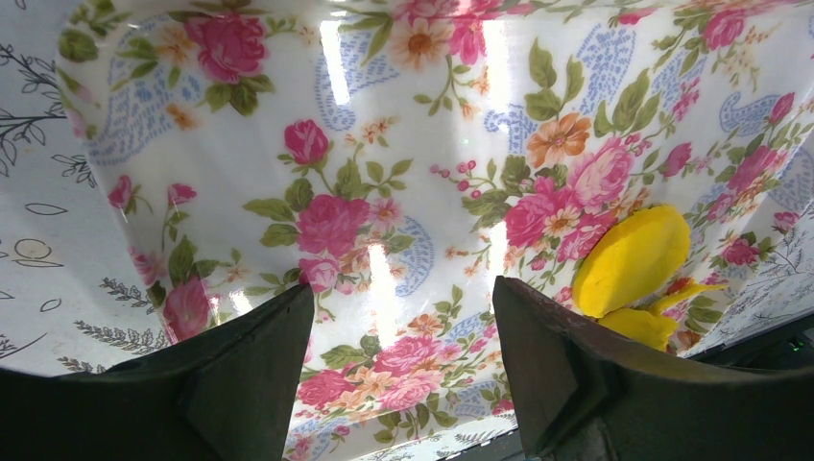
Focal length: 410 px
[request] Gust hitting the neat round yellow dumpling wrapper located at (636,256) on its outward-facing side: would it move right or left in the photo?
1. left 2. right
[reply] 1. left
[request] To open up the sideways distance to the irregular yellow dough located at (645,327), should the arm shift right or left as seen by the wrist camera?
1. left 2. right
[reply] 1. left
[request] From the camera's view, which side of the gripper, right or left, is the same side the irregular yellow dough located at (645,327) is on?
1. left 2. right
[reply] 2. right
